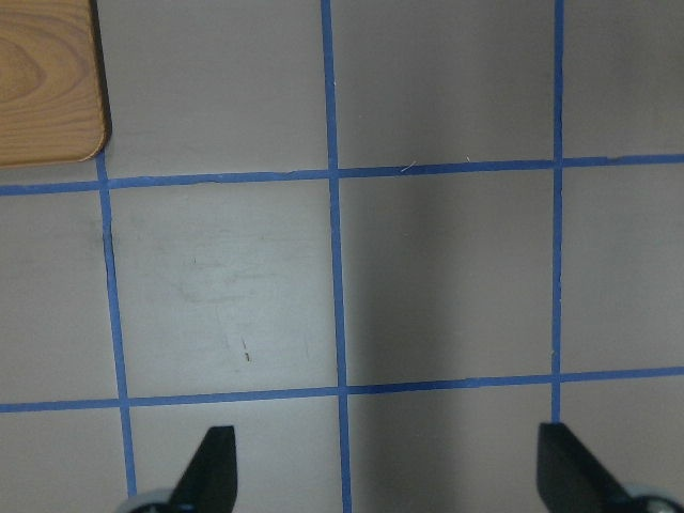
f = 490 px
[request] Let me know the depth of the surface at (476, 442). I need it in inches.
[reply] 22.2
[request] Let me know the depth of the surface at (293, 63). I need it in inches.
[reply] 20.1
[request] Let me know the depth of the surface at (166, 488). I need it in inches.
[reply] 22.0
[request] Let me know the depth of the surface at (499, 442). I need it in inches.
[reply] 22.2
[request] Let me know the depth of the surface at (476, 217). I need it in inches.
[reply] 21.0
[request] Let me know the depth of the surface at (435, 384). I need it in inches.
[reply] 21.8
